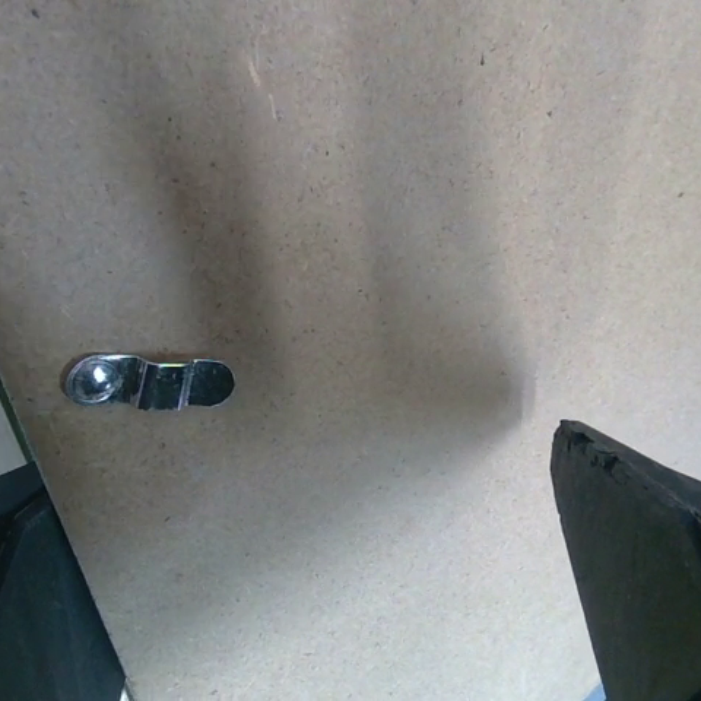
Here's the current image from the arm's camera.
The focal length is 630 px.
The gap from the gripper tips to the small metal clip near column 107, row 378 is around 5.9cm.
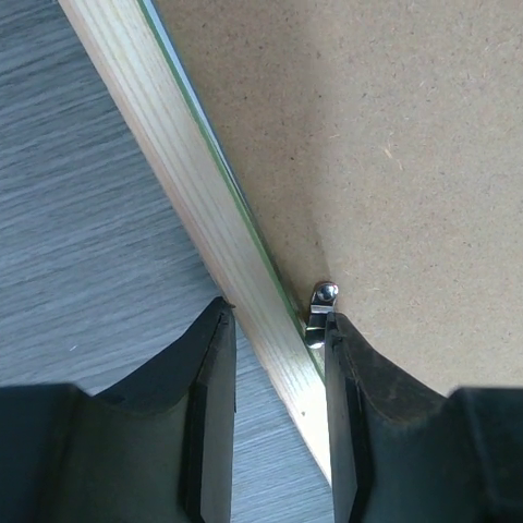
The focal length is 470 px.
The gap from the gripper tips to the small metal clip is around 1.6cm.
